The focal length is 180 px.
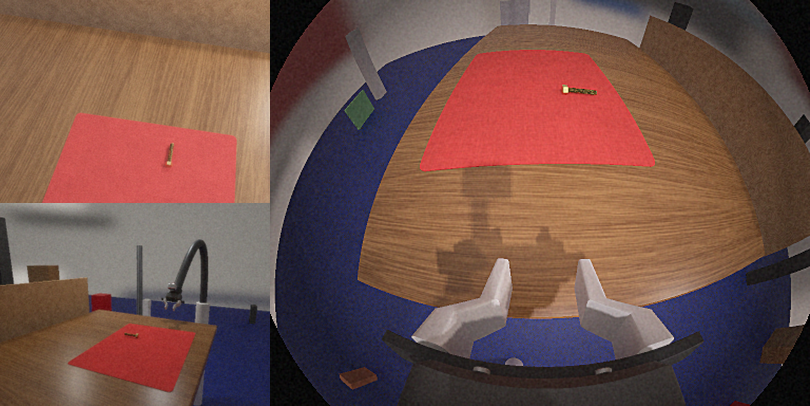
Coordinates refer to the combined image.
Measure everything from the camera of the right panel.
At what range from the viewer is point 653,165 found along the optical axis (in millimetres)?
211

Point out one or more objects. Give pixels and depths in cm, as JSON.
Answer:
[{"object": "bolt", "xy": [576, 90], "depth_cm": 26.0}]

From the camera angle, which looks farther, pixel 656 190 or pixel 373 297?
pixel 373 297

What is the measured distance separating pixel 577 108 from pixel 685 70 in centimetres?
66.8

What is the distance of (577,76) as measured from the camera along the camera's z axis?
0.31 meters

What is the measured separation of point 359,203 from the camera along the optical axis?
973 mm

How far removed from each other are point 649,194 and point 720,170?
0.24m

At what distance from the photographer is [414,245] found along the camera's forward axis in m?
0.15

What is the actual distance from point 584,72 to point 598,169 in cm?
27.6

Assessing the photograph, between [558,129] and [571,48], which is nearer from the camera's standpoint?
[558,129]

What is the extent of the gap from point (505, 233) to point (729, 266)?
0.32 meters

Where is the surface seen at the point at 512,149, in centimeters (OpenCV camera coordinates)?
(-3.3, -6.3, 20.8)

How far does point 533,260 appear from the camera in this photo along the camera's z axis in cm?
15.7

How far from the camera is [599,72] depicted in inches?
12.91

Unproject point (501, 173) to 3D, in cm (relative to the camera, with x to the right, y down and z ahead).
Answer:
(-4.2, -3.3, 19.5)

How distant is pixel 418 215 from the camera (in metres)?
0.17

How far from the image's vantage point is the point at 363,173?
1.10 m

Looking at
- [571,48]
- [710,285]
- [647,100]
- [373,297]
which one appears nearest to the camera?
[647,100]
